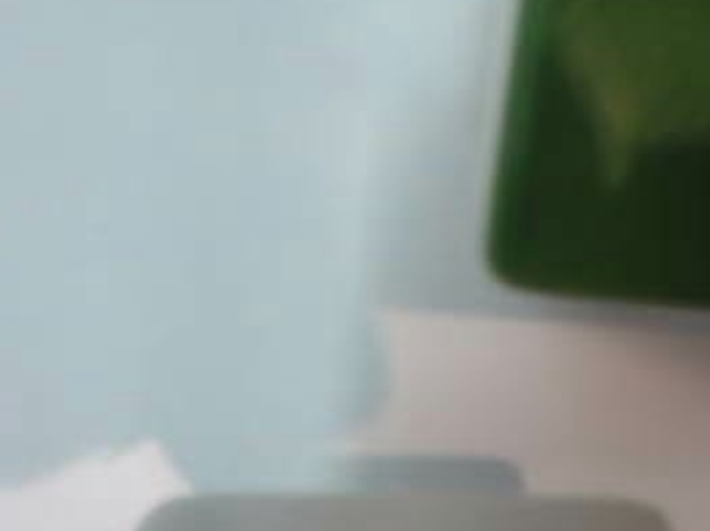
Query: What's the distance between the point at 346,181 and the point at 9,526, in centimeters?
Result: roughly 5.7 cm
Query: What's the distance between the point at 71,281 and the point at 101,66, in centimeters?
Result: roughly 2.4 cm
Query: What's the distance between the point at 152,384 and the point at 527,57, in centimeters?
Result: roughly 7.4 cm
